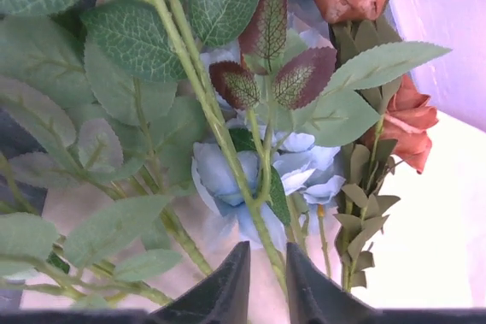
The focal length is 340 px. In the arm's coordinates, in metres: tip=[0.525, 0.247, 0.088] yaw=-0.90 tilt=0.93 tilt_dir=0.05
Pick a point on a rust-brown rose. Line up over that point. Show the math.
Rust-brown rose: at (408, 117)
Where the gripper would land: (205, 228)
Gap right in the image ≈ 0.073 m
Gap up in the image ≈ 0.061 m
Image right, in the arm's axes = (cos(yaw), sin(yaw)) = (cos(-0.90), sin(-0.90)) = (0.622, -0.783)
Image up, in the arm's axes = (-sin(yaw), cos(yaw)) = (0.783, 0.622)
Move = gap right · image right + gap up · image up = 0.073 · (0.622, -0.783) + 0.061 · (0.783, 0.622) = (0.093, -0.019) m
Goal = tip + move = (0.525, 0.247) + (0.093, -0.019) = (0.618, 0.228) m
Length of the move = √(0.093² + (-0.019)²) = 0.095 m
Lined up to begin with (within 0.02 m)? 0.095 ≥ 0.02, so no
